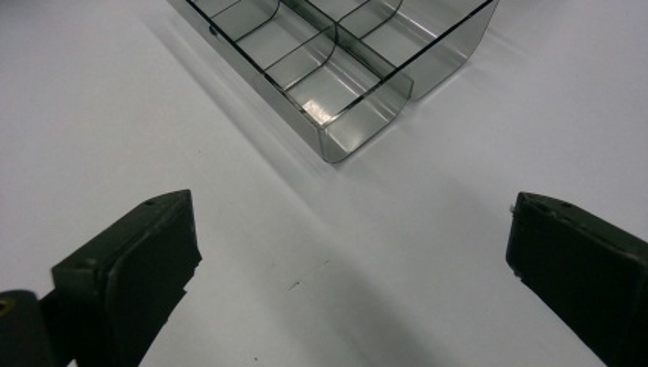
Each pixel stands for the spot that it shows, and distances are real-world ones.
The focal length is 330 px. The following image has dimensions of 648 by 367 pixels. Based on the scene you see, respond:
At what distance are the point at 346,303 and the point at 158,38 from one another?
22.4 cm

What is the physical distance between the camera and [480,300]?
0.498 ft

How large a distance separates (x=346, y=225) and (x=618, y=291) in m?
0.118

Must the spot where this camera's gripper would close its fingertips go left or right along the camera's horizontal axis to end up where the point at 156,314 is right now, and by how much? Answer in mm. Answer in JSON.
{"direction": "left", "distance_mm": 44}

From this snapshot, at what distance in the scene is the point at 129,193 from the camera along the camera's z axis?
0.190 m

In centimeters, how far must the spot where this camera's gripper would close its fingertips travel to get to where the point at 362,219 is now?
6.2

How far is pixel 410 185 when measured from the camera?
0.582 ft

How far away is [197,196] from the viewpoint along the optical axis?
18.6 cm

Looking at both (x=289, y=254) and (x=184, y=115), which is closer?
(x=289, y=254)

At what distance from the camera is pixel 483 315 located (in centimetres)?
14.9

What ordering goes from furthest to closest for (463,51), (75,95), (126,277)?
(75,95) > (463,51) > (126,277)

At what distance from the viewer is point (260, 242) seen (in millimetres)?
172

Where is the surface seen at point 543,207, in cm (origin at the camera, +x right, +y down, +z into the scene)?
(5.3, 0.6, 8.0)

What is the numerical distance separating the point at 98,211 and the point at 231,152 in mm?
82

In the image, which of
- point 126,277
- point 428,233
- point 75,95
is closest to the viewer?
point 126,277

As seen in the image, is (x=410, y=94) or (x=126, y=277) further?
(x=410, y=94)

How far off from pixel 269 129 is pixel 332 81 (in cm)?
5.0

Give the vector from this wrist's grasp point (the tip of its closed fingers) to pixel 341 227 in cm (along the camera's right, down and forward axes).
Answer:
(0.1, 1.6, 5.9)

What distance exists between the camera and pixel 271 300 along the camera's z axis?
160 mm

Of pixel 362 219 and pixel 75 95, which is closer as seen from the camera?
pixel 362 219

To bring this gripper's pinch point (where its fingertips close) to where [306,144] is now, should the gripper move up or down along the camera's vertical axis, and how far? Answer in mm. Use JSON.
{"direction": "up", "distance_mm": 29}

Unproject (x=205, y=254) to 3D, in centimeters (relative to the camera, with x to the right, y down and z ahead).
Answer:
(-6.1, 3.7, 17.2)

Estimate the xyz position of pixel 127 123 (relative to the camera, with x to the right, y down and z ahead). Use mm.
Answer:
(-125, -38, 211)

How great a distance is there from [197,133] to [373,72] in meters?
0.114

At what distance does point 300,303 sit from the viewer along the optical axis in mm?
158

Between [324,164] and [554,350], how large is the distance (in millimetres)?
136

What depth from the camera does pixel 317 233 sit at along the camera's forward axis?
0.171 meters
